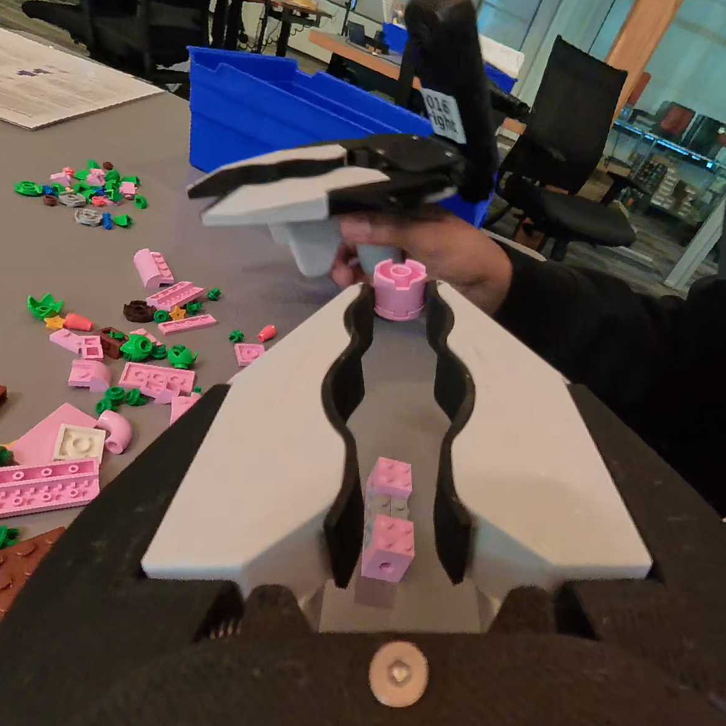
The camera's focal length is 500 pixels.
Which is nearer to the camera, would you say: pixel x=209, y=240 or pixel x=41, y=16?
a: pixel x=41, y=16
b: pixel x=209, y=240
b

Pixel x=624, y=275 is less than 6.6 metres from camera, true?
a: No
b: Yes
b

how far away is pixel x=387, y=401 from the camera in this shot
a: 0.302 metres
b: 0.506 metres
a

Which is farther out, pixel x=319, y=565 or pixel x=306, y=121?
a: pixel x=319, y=565
b: pixel x=306, y=121
b

depth of pixel x=133, y=478
a: 0.080 metres
b: 0.055 metres
c: 0.116 metres
d: 0.038 metres
a

